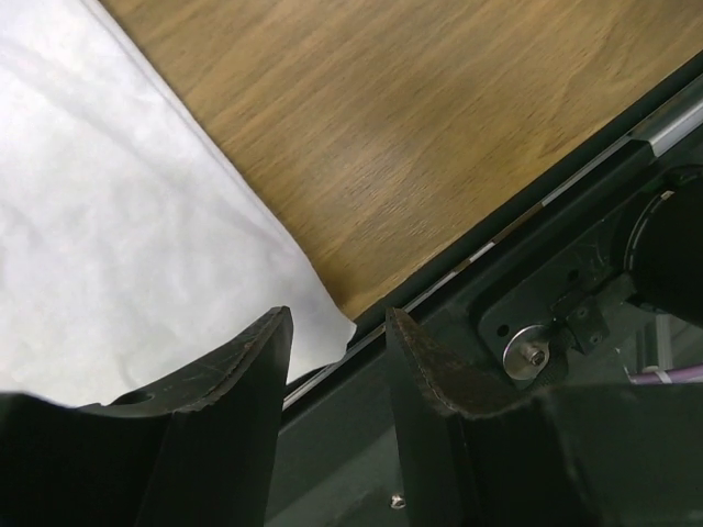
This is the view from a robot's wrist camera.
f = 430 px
Euclidean distance pixel (456, 313) to the metal rail seen at (676, 126):
12.8 centimeters
Distance (pixel (370, 365), pixel (402, 82)):
11.7 centimeters
the metal rail seen at (676, 126) depth:
19.0 centimeters
